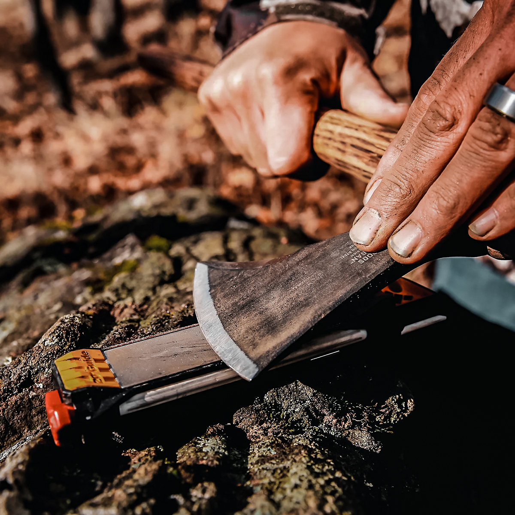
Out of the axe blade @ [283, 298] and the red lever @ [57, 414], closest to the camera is the red lever.
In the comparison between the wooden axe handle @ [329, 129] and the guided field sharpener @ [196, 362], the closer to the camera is the guided field sharpener.
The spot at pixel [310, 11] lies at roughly 30.1 centimetres from the camera.
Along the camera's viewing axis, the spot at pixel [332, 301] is 20.4 centimetres out.
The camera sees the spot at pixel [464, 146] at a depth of 17.7 centimetres.
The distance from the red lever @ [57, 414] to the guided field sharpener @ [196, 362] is 5.5 centimetres.
